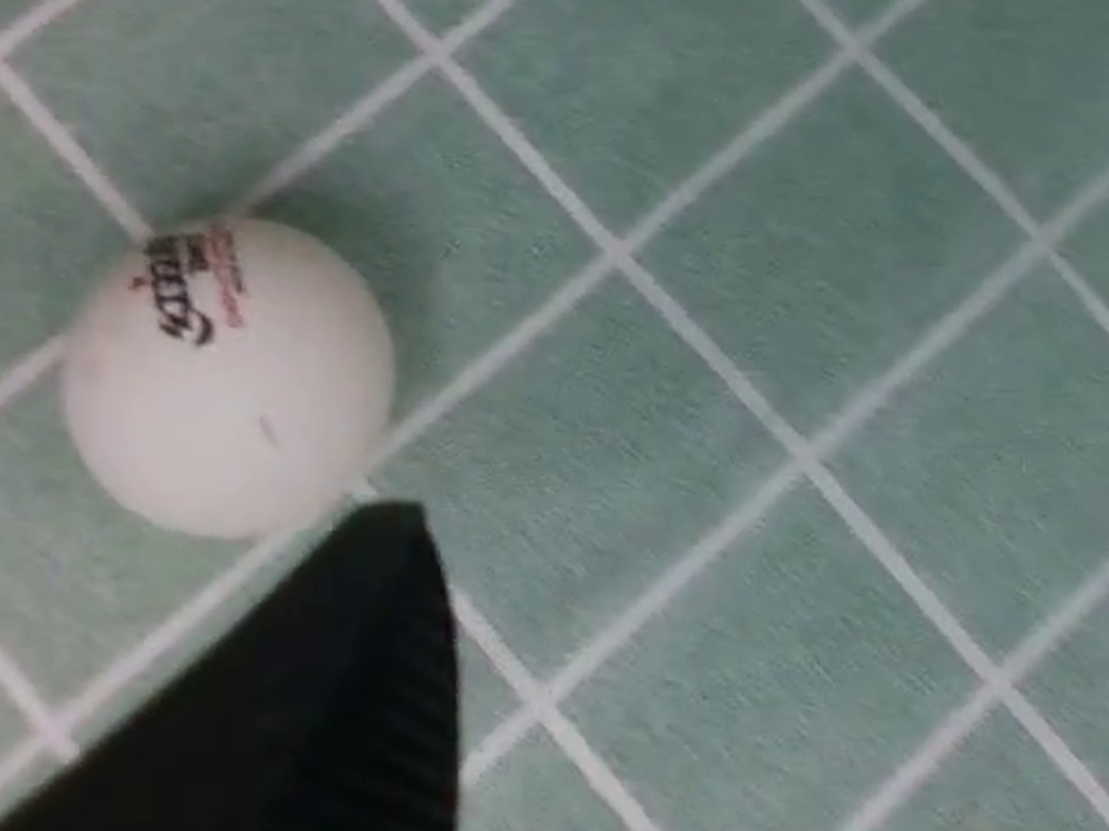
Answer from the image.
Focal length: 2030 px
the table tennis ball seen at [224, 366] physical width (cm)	3.8
